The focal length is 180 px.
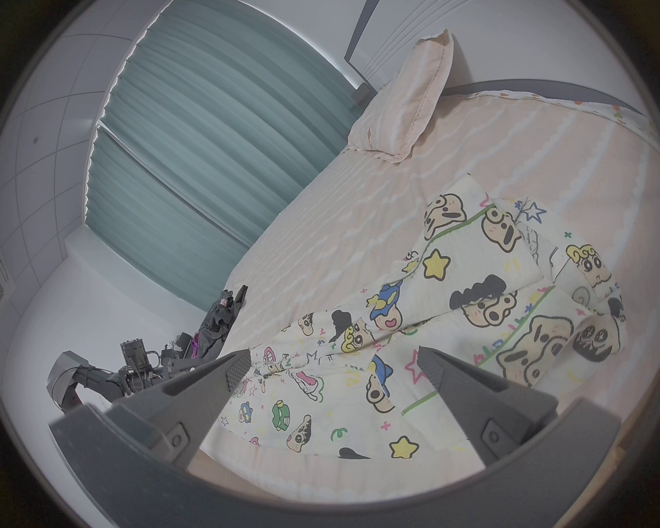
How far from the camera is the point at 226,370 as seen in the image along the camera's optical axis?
0.218ft

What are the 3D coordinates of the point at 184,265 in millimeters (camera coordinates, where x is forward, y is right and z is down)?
(1826, -1789, 19)

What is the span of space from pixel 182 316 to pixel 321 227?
2873mm

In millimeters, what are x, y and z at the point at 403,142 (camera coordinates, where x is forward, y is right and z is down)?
(386, 192, -313)

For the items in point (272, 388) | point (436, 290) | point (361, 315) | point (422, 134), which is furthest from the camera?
point (422, 134)

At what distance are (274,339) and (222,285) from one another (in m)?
2.150

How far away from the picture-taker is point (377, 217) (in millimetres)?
322

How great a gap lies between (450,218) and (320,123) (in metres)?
1.570

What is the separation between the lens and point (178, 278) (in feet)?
6.345

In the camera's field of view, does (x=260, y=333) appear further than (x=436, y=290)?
Yes

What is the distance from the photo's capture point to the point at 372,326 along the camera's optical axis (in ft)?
0.541

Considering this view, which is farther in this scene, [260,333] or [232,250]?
[232,250]

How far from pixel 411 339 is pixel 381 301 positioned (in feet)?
0.155

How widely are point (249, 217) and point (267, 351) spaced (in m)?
1.603

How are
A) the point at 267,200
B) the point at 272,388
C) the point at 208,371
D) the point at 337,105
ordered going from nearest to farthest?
the point at 208,371 → the point at 272,388 → the point at 337,105 → the point at 267,200

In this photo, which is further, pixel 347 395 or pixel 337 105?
pixel 337 105

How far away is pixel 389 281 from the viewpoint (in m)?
0.189

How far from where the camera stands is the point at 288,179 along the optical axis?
1.464 m

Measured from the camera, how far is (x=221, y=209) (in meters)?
1.544

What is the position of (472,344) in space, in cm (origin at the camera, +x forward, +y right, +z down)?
(10.1, 10.4, 5.8)

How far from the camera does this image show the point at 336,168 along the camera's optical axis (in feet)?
2.732

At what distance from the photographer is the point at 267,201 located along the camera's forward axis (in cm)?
155.2

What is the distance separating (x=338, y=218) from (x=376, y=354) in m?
0.363
